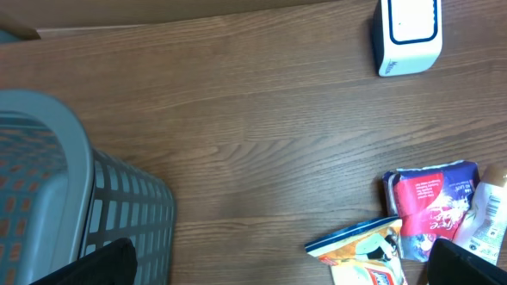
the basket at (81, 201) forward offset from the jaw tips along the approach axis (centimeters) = 9.1
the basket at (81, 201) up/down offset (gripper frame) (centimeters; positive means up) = -4.3
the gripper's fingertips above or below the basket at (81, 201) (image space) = below
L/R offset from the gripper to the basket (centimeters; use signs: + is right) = -13.9
